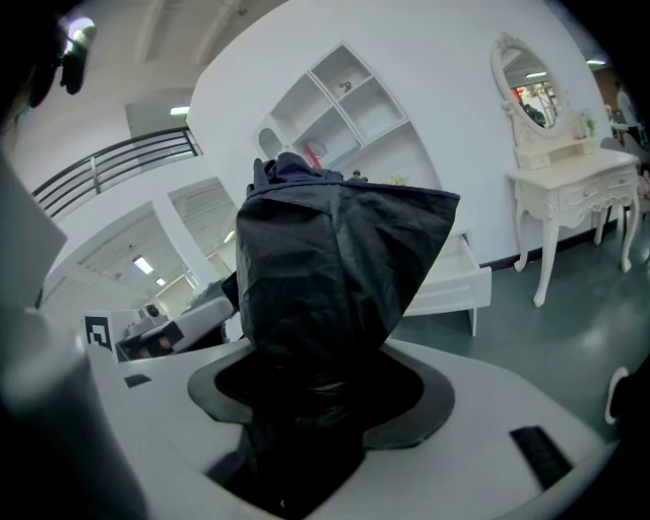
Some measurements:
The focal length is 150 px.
Looking through the camera, the spot at x=368, y=224 is about 7.9cm away.
Comparing how far the spot at x=323, y=301 and the spot at x=356, y=120 are from the camera, the nearer is the spot at x=323, y=301.
The spot at x=407, y=208 appears at a camera distance of 7.5cm.
The direct distance between the spot at x=387, y=200 and the spot at x=356, y=120 works out to 124.5cm.
The spot at x=407, y=208 and the spot at x=283, y=220 sit about 6.6cm from each other.
Going straight from the spot at x=351, y=262 to the spot at x=368, y=224 covers 2.2cm.
